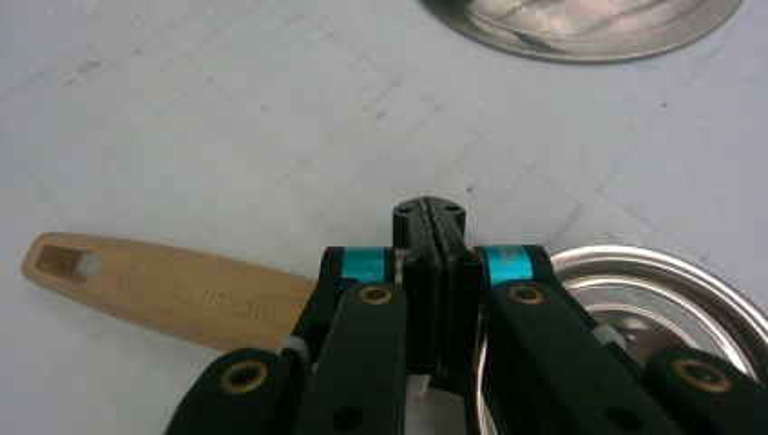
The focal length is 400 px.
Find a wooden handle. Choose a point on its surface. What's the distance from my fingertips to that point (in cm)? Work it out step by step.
Where the fingertips would meet: at (414, 240), depth ≈ 11.2 cm
Wooden handle: at (171, 290), depth ≈ 10.6 cm
Forward = object depth - fingertip depth = 10.6 - 11.2 = -0.6 cm
Right of the fingertips ≈ -6.6 cm
Down from the fingertips ≈ 1.3 cm
Total distance = sqrt(forward^2 + right^2 + down^2) = sqrt((-0.6)^2 + (-6.6)^2 + 1.3^2) = 6.8 cm
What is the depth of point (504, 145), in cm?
13.2
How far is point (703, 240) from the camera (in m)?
0.113
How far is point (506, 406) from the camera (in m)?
0.067
